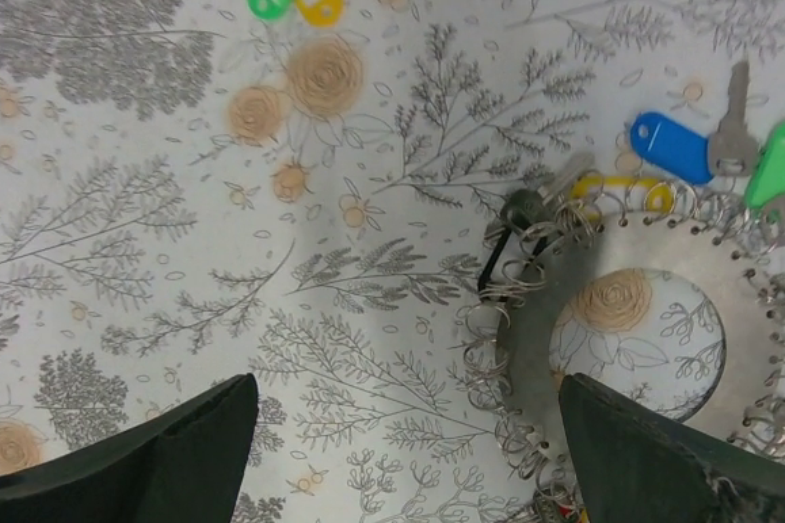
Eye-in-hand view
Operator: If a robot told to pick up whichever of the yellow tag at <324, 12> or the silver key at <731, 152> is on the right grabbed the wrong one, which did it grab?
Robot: the yellow tag
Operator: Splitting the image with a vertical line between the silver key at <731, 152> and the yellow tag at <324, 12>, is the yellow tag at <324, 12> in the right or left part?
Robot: left
